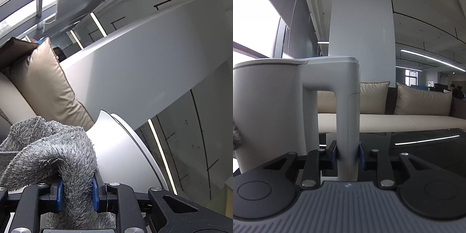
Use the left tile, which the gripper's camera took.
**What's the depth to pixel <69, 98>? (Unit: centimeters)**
It's roughly 140.6 cm from the lens.

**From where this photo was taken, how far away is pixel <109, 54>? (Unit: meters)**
Roughly 1.756 m.

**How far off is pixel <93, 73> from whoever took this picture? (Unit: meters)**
I'd say 1.740 m.

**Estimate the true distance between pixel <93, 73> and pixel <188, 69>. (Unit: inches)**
It comes to 46.1 in.

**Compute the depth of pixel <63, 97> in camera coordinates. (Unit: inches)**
It's 53.3 in away.

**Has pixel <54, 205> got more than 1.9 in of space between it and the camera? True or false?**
True

